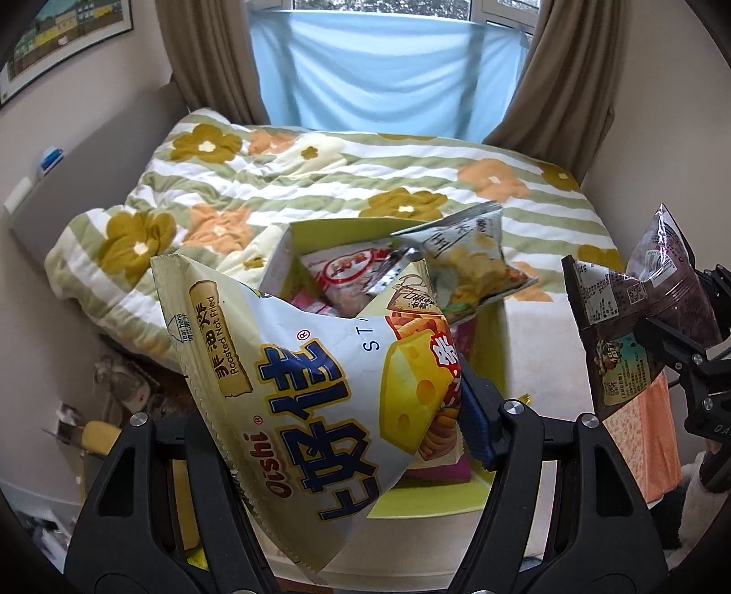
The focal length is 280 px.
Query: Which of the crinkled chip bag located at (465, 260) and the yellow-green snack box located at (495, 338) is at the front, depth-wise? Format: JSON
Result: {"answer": "crinkled chip bag"}
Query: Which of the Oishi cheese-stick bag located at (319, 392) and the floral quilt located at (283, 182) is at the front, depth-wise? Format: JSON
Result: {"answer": "Oishi cheese-stick bag"}
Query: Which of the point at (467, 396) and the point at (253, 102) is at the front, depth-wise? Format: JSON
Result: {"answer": "point at (467, 396)"}
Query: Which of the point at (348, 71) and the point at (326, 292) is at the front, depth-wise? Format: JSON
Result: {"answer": "point at (326, 292)"}
